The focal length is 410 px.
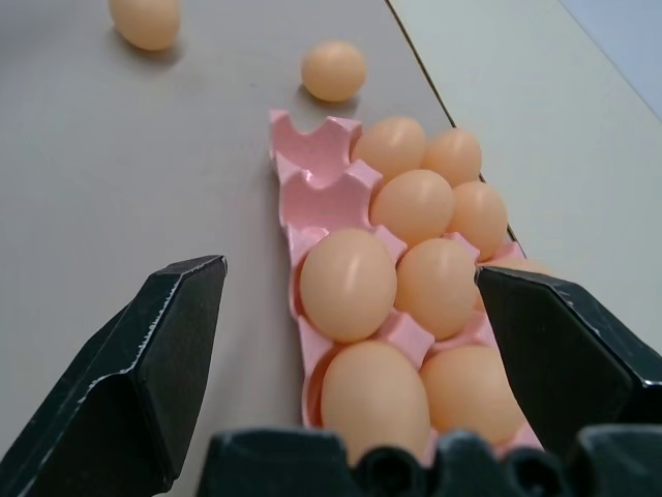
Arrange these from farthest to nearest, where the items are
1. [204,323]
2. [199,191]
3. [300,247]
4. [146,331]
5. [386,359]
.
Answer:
[199,191]
[300,247]
[386,359]
[204,323]
[146,331]

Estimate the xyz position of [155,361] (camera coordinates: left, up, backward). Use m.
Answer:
(0.026, -0.017, -0.061)

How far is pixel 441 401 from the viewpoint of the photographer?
0.158 metres

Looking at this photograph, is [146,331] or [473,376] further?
[473,376]

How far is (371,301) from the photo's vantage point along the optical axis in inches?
6.14

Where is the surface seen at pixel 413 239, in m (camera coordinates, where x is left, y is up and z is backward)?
(-0.043, 0.004, -0.201)

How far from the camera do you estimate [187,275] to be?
0.076 metres

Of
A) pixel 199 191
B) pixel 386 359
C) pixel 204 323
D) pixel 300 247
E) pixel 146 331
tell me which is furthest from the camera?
pixel 199 191

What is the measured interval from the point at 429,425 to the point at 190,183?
0.528 ft

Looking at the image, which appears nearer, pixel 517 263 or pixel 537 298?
pixel 537 298

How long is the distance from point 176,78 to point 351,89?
113mm

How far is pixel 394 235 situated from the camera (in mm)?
202

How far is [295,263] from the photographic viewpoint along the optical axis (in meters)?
0.174

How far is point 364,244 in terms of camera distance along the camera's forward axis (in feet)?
0.545

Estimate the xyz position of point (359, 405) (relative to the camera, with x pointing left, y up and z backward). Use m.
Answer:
(-0.011, -0.054, -0.138)

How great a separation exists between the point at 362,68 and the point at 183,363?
254 mm

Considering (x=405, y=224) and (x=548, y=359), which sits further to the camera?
(x=405, y=224)

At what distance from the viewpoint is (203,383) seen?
8.5 centimetres

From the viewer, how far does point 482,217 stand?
219 millimetres

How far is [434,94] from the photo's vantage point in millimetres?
349

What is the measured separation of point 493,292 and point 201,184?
0.551ft

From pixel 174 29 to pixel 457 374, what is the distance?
248 millimetres

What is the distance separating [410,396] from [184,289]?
0.323 ft
